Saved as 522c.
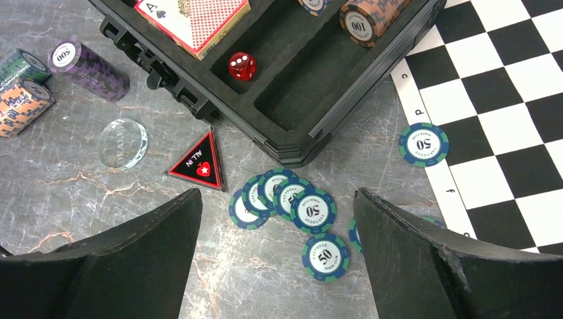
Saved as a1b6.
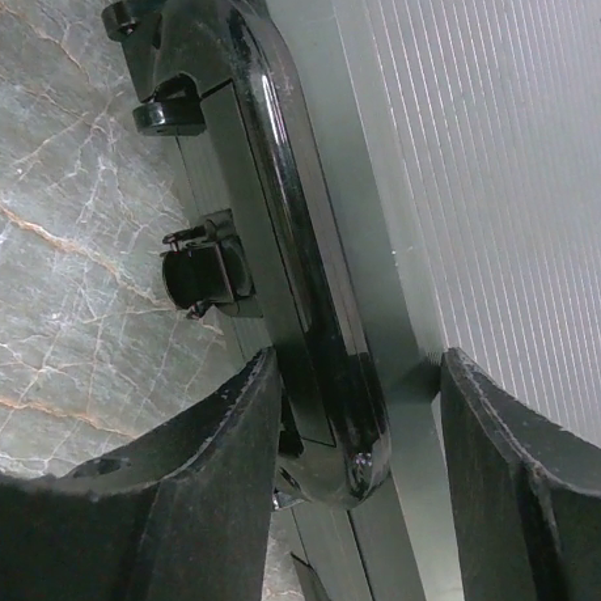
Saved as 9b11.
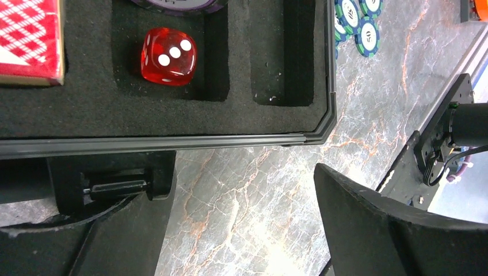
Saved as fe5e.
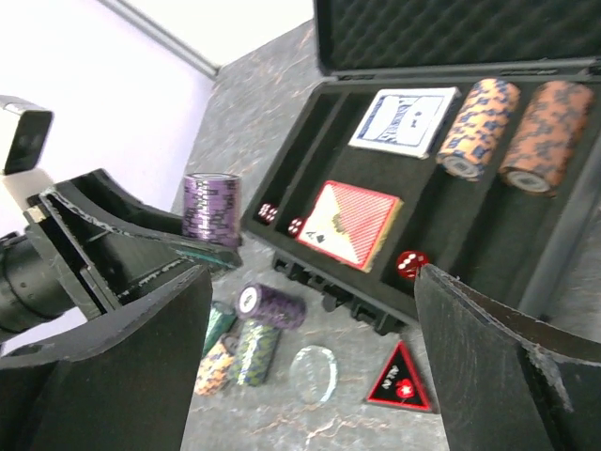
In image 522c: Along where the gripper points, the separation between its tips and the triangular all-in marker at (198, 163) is 0.097 metres.
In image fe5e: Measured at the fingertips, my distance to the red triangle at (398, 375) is 0.231 metres.
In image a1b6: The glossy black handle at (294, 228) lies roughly 0.043 metres from the fingertips.
